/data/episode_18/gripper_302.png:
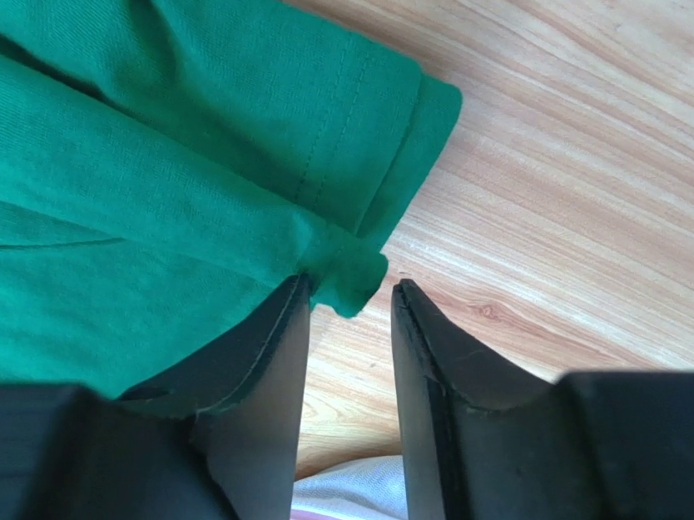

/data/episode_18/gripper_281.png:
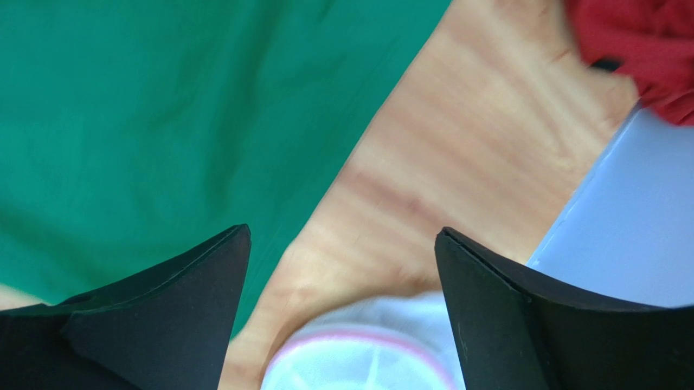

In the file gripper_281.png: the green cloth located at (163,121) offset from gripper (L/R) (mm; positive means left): 109
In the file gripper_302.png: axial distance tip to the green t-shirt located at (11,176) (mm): 14
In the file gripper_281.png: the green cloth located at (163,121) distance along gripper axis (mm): 87
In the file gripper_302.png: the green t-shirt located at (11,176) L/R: left
